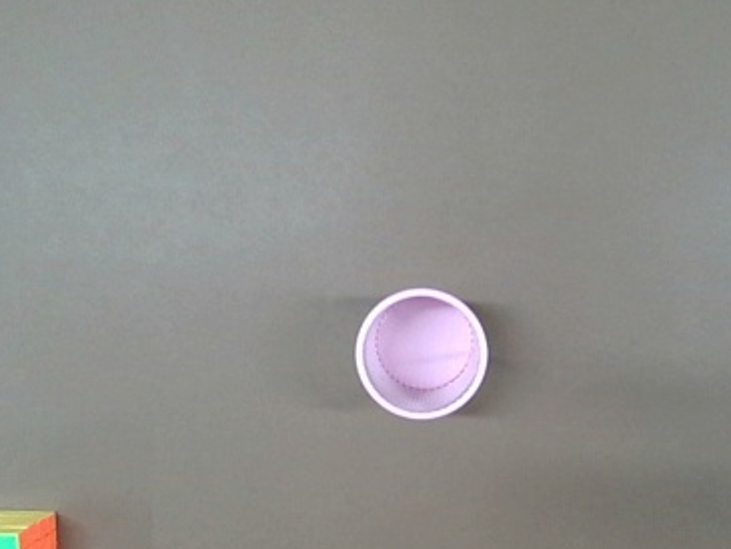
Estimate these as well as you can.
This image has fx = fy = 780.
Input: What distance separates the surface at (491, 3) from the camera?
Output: 61.8 centimeters
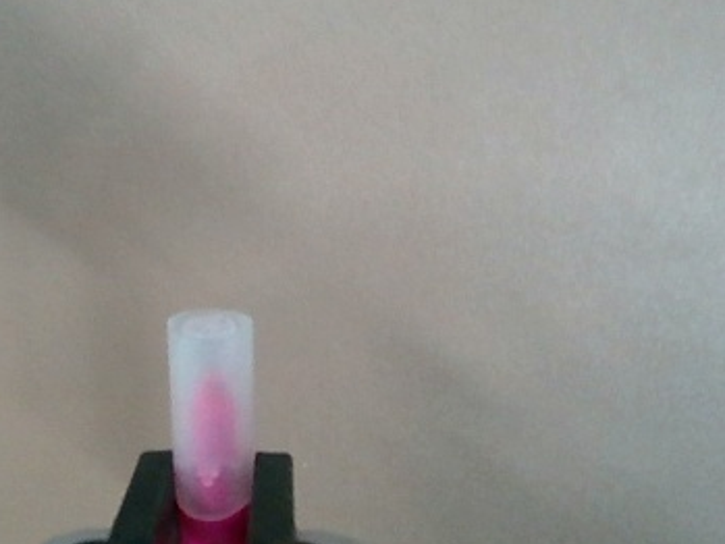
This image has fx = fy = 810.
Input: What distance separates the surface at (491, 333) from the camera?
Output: 27.0 centimeters
